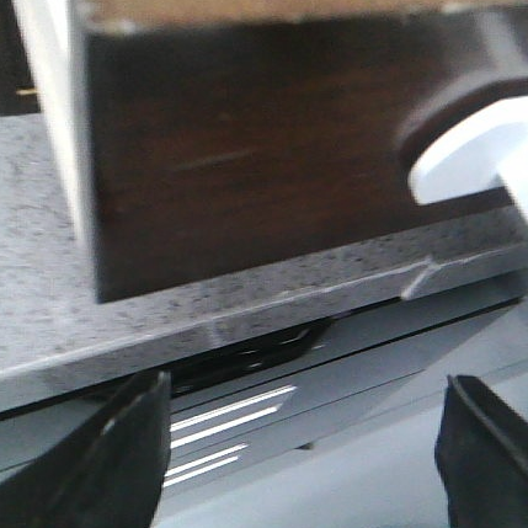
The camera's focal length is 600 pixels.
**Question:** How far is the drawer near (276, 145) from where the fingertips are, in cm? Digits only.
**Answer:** 5.6

